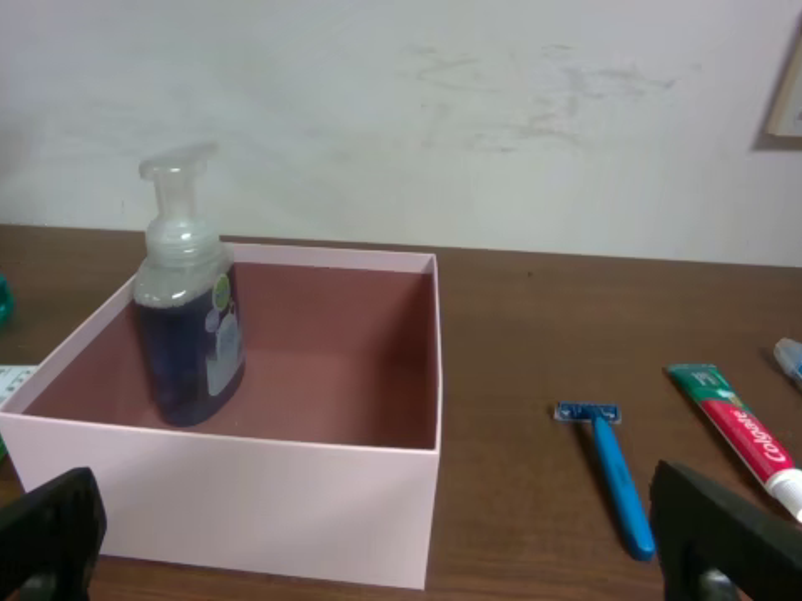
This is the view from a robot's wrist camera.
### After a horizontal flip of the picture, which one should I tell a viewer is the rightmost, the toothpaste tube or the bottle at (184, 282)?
The bottle

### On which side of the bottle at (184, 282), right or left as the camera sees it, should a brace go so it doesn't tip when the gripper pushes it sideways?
Left

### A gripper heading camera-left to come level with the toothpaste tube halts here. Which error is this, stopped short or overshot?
Overshot

